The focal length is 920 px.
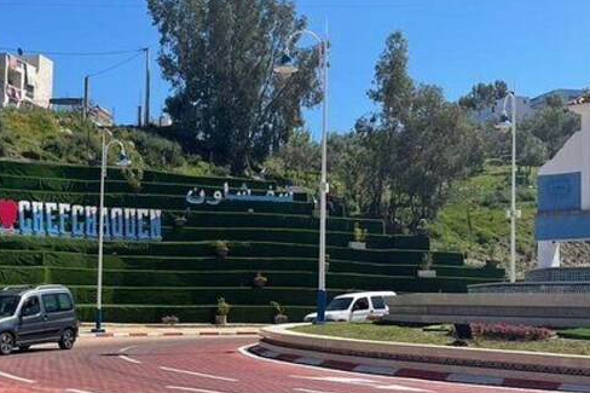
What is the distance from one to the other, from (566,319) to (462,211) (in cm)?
4847

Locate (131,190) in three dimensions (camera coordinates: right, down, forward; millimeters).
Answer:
(-8462, -307, 47081)

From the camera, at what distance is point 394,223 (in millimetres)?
58923

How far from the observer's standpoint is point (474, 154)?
57001 millimetres

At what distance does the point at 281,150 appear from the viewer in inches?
2664

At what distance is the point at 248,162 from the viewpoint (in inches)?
2584

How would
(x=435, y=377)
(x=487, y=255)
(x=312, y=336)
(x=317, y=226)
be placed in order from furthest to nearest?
1. (x=487, y=255)
2. (x=317, y=226)
3. (x=312, y=336)
4. (x=435, y=377)

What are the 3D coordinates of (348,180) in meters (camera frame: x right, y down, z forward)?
(3.54, -1.06, 61.49)

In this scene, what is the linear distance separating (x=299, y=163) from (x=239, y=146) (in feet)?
18.6

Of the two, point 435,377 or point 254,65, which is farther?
point 254,65

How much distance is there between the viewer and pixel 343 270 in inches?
1850

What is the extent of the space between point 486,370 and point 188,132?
4988 centimetres

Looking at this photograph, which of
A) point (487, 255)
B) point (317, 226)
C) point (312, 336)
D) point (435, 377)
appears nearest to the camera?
point (435, 377)

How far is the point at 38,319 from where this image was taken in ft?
82.5

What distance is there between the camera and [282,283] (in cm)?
4498

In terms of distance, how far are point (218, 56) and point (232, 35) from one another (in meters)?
1.74

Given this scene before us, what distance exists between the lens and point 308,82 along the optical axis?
64.7 meters

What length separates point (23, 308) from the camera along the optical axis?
2478 cm

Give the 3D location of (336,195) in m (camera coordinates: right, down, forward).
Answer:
(2.71, -0.09, 60.77)

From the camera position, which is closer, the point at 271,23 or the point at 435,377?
the point at 435,377

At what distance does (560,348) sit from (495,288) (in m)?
7.67

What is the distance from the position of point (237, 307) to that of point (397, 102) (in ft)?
62.3

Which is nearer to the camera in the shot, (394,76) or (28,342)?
(28,342)
